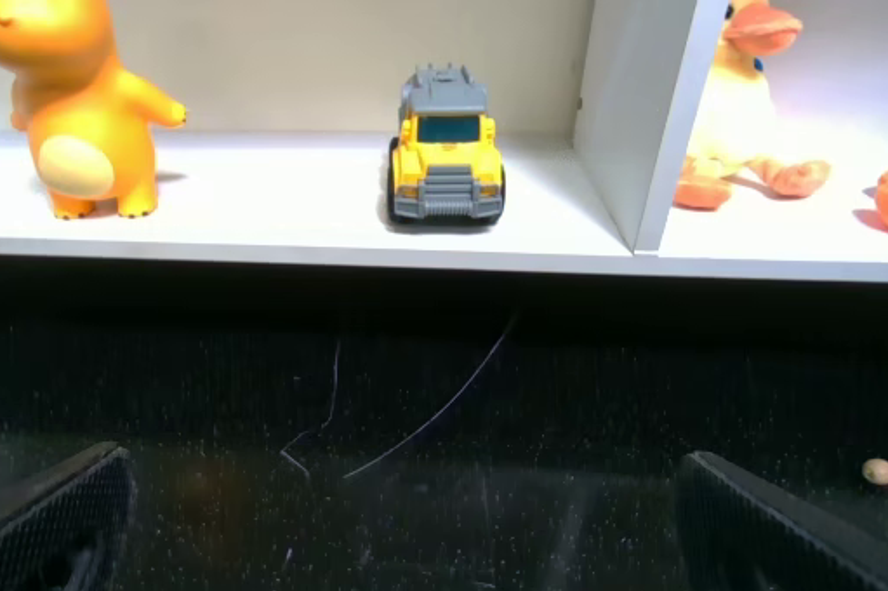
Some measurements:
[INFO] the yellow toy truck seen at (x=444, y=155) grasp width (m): 0.05
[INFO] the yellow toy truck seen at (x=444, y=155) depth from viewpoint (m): 0.29
